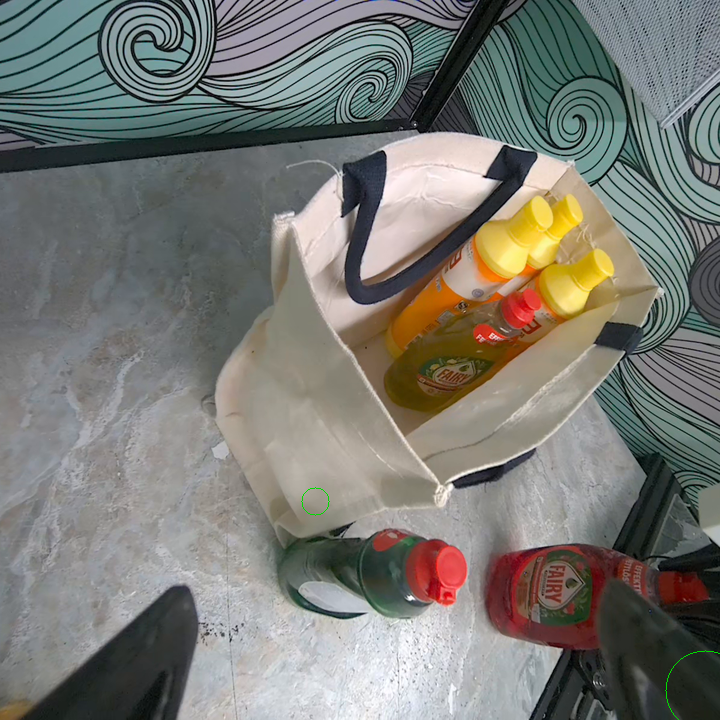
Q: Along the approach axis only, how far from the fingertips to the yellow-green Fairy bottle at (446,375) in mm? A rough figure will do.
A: 324
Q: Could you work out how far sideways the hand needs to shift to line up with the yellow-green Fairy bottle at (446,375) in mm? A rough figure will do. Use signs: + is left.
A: -54
